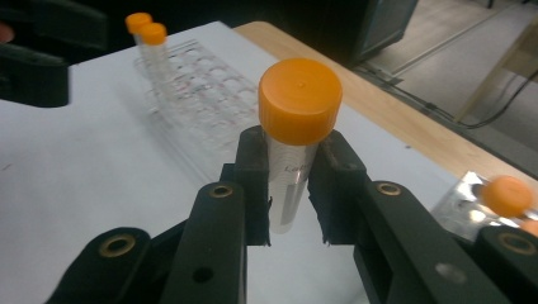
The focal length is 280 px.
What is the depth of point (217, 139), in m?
0.23
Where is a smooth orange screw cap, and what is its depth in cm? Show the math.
Location: (154, 29)
Opposite edges: (140, 34), (165, 34)
Span in pixels = 165 - 140 = 25 px
True span: about 2.2 cm
Depth = focal length * true span / span in pixels = 280 * 2.2 / 25 = 24.6 cm
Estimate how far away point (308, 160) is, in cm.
8.6
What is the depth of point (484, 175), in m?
0.34
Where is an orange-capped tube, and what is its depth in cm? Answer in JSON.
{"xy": [300, 89], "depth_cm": 6.6}
